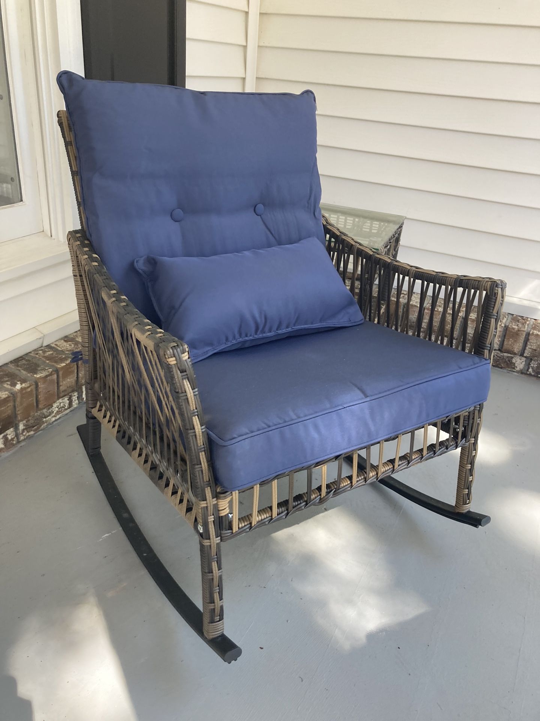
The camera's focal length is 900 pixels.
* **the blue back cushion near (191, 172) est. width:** 0.52 m
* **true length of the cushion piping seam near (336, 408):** 0.48 m
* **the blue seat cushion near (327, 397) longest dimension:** 0.54 m
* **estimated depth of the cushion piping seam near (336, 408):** 1.63 m
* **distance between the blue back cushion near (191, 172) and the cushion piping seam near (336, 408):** 0.66 m
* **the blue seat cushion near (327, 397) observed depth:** 1.64 m
